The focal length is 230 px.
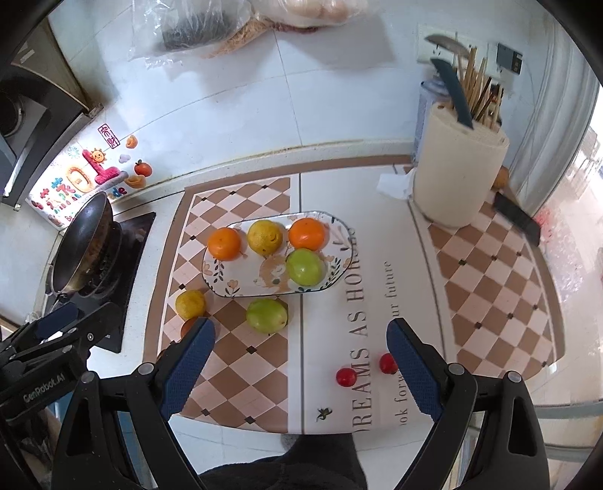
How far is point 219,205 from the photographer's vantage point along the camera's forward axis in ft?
1.748

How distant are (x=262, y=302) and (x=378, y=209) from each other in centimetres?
28.7

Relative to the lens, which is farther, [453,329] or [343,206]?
[343,206]

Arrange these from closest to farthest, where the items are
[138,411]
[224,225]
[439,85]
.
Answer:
[138,411] < [439,85] < [224,225]

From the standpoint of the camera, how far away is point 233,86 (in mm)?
363

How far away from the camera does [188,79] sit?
32.9cm

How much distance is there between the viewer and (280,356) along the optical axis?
34.5 cm

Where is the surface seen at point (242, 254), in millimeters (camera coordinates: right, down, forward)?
(-112, -3, 441)

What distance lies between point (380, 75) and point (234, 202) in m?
0.436

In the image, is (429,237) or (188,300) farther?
(429,237)

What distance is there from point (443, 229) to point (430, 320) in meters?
0.185

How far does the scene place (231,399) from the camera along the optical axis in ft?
1.043

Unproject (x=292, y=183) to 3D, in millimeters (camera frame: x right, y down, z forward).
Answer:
(-17, -168, 522)

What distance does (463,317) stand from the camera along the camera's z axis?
311 millimetres

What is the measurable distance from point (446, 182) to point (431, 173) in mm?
33

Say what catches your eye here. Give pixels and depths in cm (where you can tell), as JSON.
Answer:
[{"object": "green fruit", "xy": [267, 315], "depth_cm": 33.0}, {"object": "cream utensil holder", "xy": [458, 177], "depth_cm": 29.7}, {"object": "phone", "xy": [516, 222]}, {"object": "patterned oval plate", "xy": [222, 281], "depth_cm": 41.6}, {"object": "crumpled tissue", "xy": [394, 185], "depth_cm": 45.5}]

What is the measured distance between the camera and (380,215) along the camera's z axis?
0.436 metres

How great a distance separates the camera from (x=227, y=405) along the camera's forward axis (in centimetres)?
31.4
